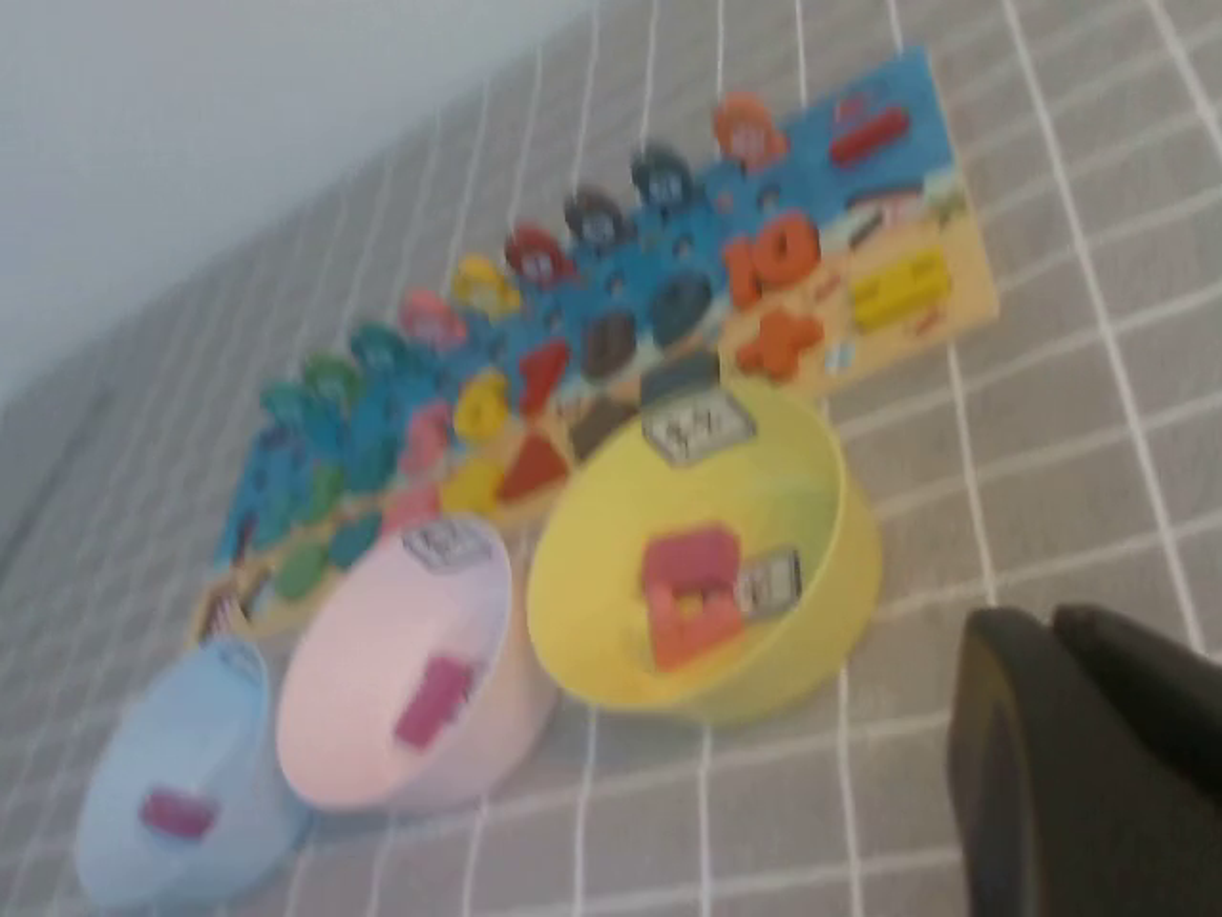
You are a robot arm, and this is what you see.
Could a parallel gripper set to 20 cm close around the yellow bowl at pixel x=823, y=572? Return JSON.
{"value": true}

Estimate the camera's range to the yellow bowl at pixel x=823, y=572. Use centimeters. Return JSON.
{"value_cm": 31.1}

